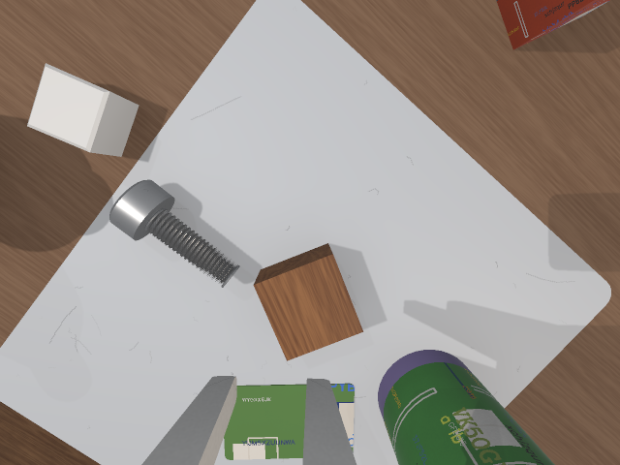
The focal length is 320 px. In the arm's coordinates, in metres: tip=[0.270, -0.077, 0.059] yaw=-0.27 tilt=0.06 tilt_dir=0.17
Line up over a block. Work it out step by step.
Block: pixel (307, 302)
Where the gripper would land: (286, 280)
Gap right in the picture ≈ 0.011 m
Gap up in the picture ≈ -0.013 m
Picture right, in the arm's axes = (cos(yaw), sin(yaw)) = (cos(-0.27), sin(-0.27)) = (0.964, -0.267)
Picture up, in the arm's axes = (-sin(yaw), cos(yaw)) = (0.267, 0.964)
Move = gap right × picture right + gap up × picture up = 0.011 × (0.964, -0.267) + (-0.013) × (0.267, 0.964) = (0.007, -0.015) m
Target = tip + move = (0.270, -0.077) + (0.007, -0.015) = (0.277, -0.092) m
Distance to move = √(0.007² + (-0.015)²) = 0.017 m
Lined up before moving (within 0.02 m)? 0.017 < 0.02, so yes
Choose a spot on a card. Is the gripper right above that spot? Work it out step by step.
Card: pixel (277, 420)
Where the gripper would land: (286, 280)
Gap right in the picture ≈ -0.007 m
Gap up in the picture ≈ -0.106 m
Picture right, in the arm's axes = (cos(yaw), sin(yaw)) = (cos(-0.27), sin(-0.27)) = (0.964, -0.267)
Picture up, in the arm's axes = (-sin(yaw), cos(yaw)) = (0.267, 0.964)
Move = gap right × picture right + gap up × picture up = -0.007 × (0.964, -0.267) + (-0.106) × (0.267, 0.964) = (-0.035, -0.100) m
Target = tip + move = (0.270, -0.077) + (-0.035, -0.100) = (0.235, -0.177) m
Distance to move = √((-0.035)² + (-0.100)²) = 0.106 m
Lined up (within 0.02 m)? 0.106 ≥ 0.02, so no
